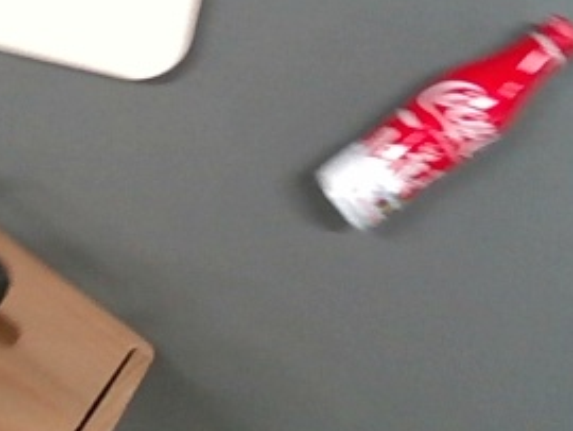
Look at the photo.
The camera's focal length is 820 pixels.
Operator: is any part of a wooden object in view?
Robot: Yes, part of one shows at the lower left.
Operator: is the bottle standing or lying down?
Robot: lying on its side
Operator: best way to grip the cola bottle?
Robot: across its body, jaws on either side
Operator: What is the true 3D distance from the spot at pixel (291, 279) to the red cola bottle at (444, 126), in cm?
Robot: 16.0
